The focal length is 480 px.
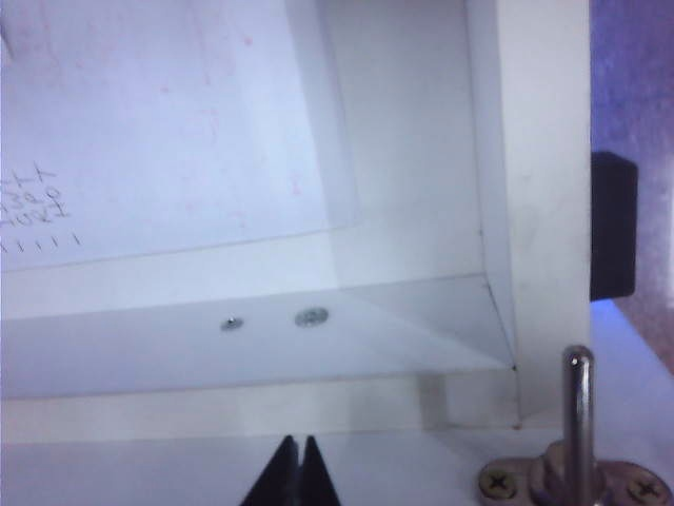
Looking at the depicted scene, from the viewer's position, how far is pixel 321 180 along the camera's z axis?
0.190m

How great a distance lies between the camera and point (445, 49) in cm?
16.7

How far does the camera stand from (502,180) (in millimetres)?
122

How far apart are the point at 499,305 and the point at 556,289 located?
0.118 feet

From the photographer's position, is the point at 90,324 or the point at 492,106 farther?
the point at 90,324

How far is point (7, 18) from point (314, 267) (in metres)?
0.152

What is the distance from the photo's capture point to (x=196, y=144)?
0.627ft

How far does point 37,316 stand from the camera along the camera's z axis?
0.776 ft

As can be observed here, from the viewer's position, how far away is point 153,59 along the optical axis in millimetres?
181

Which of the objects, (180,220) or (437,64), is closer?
(437,64)

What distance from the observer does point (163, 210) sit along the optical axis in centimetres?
20.4

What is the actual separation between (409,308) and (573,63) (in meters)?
0.103

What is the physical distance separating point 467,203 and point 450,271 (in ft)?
0.097

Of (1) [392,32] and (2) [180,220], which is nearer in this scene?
(1) [392,32]

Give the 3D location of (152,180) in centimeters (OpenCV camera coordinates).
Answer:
(-7.9, -2.9, 19.9)

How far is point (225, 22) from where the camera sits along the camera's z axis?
0.569 feet

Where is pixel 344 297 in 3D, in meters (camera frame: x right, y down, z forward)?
(0.001, 0.019, 0.199)
